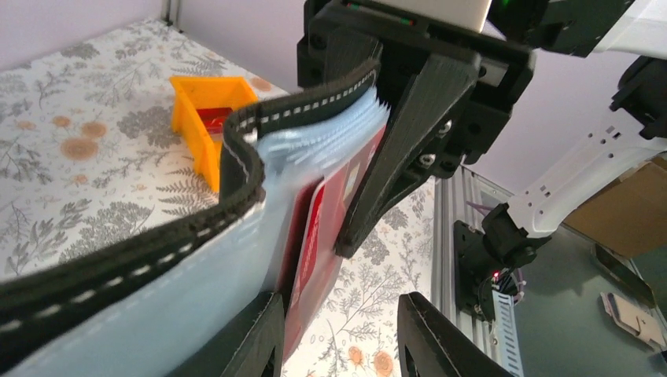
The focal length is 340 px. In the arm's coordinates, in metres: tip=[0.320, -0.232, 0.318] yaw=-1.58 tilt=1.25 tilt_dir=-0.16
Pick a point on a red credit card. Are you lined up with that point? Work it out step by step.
Red credit card: pixel (315, 228)
Going straight down, the gripper lands: below the image
Offset right in the image ≈ -0.016 m
Offset up in the image ≈ 0.009 m
Image right, in the arm's axes = (cos(yaw), sin(yaw)) = (cos(-1.58), sin(-1.58)) = (-0.009, -1.000)
Image up, in the arm's axes = (-sin(yaw), cos(yaw)) = (1.000, -0.009)
Move = offset right × image right + offset up × image up = -0.016 × (-0.009, -1.000) + 0.009 × (1.000, -0.009) = (0.009, 0.016) m
New position = tip + move = (0.320, -0.232) + (0.009, 0.016) = (0.329, -0.216) m
Length of the move = √(0.009² + 0.016²) = 0.018 m
Lined up (within 0.02 m)? 0.018 < 0.02, so yes
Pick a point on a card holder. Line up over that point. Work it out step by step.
Card holder: pixel (236, 173)
Going straight down, the gripper lands: below the image
Offset right in the image ≈ -0.037 m
Offset up in the image ≈ 0.003 m
Image right, in the arm's axes = (cos(yaw), sin(yaw)) = (cos(-1.58), sin(-1.58)) = (-0.009, -1.000)
Image up, in the arm's axes = (-sin(yaw), cos(yaw)) = (1.000, -0.009)
Move = offset right × image right + offset up × image up = -0.037 × (-0.009, -1.000) + 0.003 × (1.000, -0.009) = (0.003, 0.037) m
New position = tip + move = (0.320, -0.232) + (0.003, 0.037) = (0.323, -0.195) m
Length of the move = √(0.003² + 0.037²) = 0.037 m
Lined up already (within 0.02 m)? 0.037 ≥ 0.02, so no
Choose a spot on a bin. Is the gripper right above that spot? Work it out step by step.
Bin: pixel (197, 133)
Going straight down, the gripper lands: below the image
Offset right in the image ≈ -0.105 m
Offset up in the image ≈ 0.341 m
Image right, in the arm's axes = (cos(yaw), sin(yaw)) = (cos(-1.58), sin(-1.58)) = (-0.009, -1.000)
Image up, in the arm's axes = (-sin(yaw), cos(yaw)) = (1.000, -0.009)
Move = offset right × image right + offset up × image up = -0.105 × (-0.009, -1.000) + 0.341 × (1.000, -0.009) = (0.342, 0.102) m
New position = tip + move = (0.320, -0.232) + (0.342, 0.102) = (0.662, -0.130) m
Length of the move = √(0.342² + 0.102²) = 0.357 m
Lined up (within 0.02 m)? 0.357 ≥ 0.02, so no
